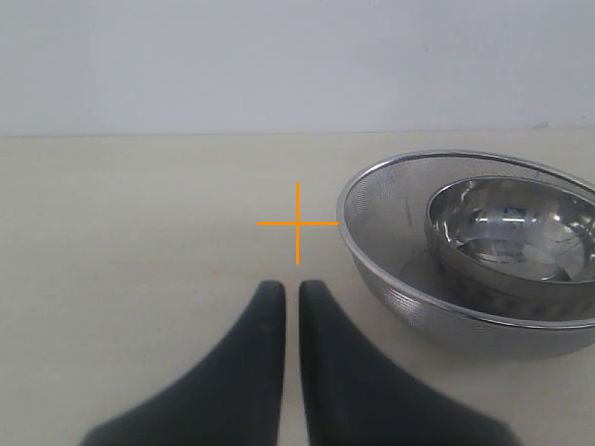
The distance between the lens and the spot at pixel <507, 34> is 60.6 cm.
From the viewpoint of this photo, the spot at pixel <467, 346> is 29.7 cm away.
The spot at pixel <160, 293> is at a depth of 39.7 cm.
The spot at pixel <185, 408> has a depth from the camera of 6.2 cm.
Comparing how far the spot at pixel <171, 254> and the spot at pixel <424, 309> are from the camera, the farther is the spot at pixel <171, 254>.
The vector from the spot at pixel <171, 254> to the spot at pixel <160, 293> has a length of 5.2 cm.
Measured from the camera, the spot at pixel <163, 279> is 41.2 cm away.
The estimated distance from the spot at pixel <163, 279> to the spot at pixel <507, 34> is 51.0 cm.
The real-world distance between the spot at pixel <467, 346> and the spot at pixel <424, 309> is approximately 3.8 cm.
